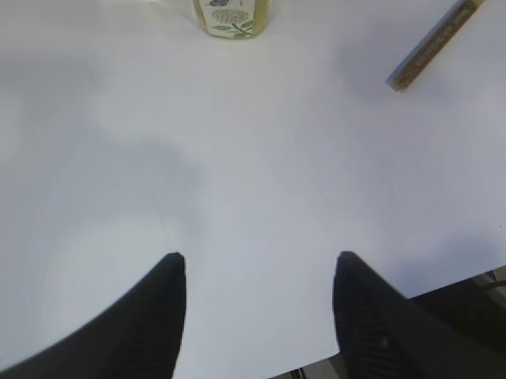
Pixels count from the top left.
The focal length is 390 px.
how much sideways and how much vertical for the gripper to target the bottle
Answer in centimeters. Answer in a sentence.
The sideways and vertical offset from the gripper's axis to the bottle is 1.9cm left and 8.1cm up.

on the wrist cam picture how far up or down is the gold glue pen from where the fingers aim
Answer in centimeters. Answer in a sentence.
To bring the jaws onto the gold glue pen vertically in the wrist view, the gripper should travel 5.9cm up.

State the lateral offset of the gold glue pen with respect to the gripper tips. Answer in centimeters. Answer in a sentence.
The side offset from the fingertips to the gold glue pen works out to 15.1cm right.

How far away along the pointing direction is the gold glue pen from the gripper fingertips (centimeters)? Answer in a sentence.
The approach-axis offset between the TCP and the gold glue pen is 25.2cm.

